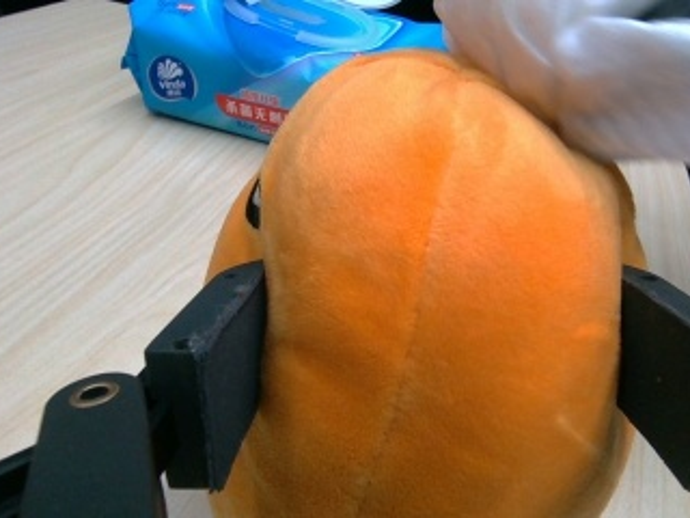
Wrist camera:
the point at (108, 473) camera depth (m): 0.052
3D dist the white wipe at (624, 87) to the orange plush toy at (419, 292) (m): 0.051
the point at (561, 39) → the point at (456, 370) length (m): 0.059
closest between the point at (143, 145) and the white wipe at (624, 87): white wipe at (624, 87)
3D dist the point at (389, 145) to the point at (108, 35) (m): 0.462
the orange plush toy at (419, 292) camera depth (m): 0.070
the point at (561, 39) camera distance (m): 0.078
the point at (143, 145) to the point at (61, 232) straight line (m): 0.085
